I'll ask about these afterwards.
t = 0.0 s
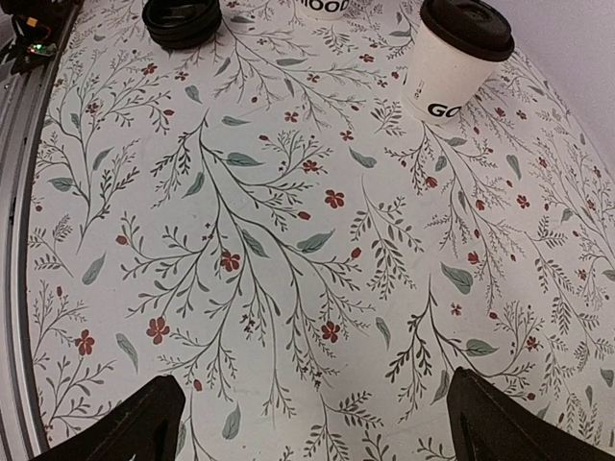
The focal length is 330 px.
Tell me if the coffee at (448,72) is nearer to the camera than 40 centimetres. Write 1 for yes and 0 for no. 1
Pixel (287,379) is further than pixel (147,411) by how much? About 13.3 centimetres.
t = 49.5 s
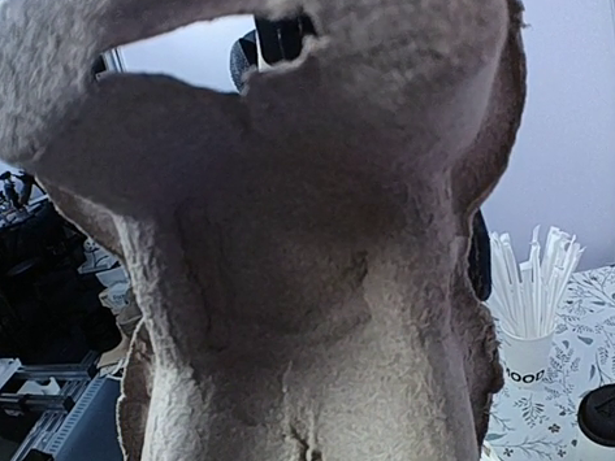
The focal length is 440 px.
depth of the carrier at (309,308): About 7.3 centimetres.
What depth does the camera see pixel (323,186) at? About 6.6 centimetres.
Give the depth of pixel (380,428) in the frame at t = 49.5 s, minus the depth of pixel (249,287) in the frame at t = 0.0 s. -16.3 centimetres.
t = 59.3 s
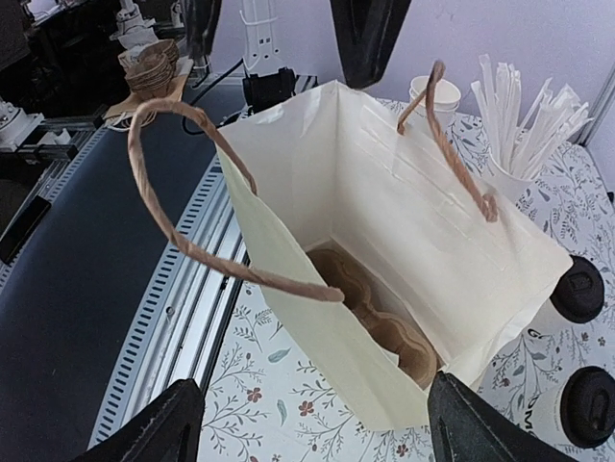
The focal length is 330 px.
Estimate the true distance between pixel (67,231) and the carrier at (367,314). About 54.2 centimetres.
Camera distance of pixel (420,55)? About 63.5 centimetres.
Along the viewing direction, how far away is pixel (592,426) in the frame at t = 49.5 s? About 38.3 centimetres.
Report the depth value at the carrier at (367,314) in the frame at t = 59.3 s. About 36.2 centimetres.
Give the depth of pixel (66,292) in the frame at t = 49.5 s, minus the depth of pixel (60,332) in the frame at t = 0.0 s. 300.7 centimetres.
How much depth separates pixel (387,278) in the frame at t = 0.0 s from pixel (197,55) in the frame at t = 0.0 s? About 8.0 centimetres.
